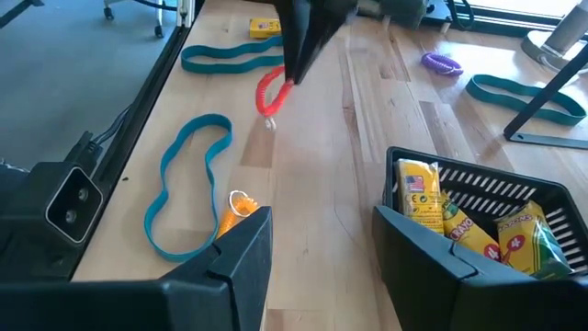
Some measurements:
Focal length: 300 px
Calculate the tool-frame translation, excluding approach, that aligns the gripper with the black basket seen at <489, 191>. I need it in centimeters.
right: 15.7 cm, then down: 5.8 cm
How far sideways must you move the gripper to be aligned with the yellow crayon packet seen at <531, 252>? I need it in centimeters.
right: 14.8 cm
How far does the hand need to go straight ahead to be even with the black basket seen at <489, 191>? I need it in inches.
5.5 in
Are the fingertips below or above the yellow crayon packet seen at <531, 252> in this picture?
above
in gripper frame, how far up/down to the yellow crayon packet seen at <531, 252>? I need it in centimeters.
down: 7.1 cm
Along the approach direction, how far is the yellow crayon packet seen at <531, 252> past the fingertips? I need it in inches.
2.8 in
